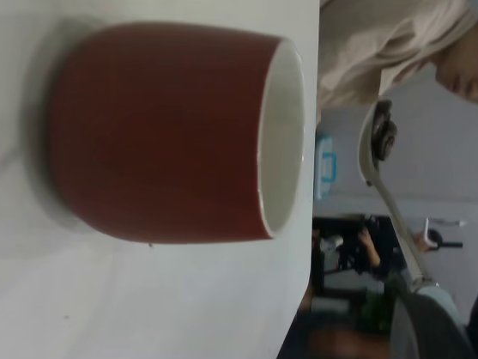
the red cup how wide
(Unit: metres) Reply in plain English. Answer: The red cup has a width of 0.111 m.
